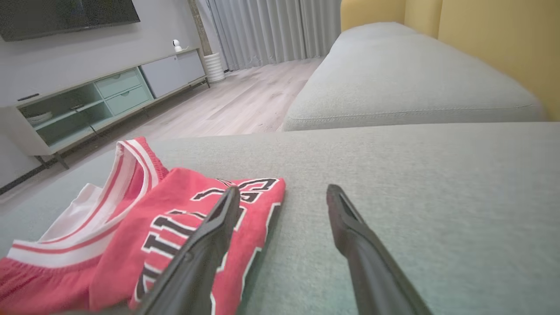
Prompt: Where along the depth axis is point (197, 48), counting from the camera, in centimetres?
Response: 266.0 centimetres

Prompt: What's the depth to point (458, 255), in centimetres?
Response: 14.0 centimetres

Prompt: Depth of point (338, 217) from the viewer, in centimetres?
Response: 9.0 centimetres

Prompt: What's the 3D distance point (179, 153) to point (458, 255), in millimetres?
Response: 396 millimetres

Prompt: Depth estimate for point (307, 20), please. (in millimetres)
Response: 3015 millimetres

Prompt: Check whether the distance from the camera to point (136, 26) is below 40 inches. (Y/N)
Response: N

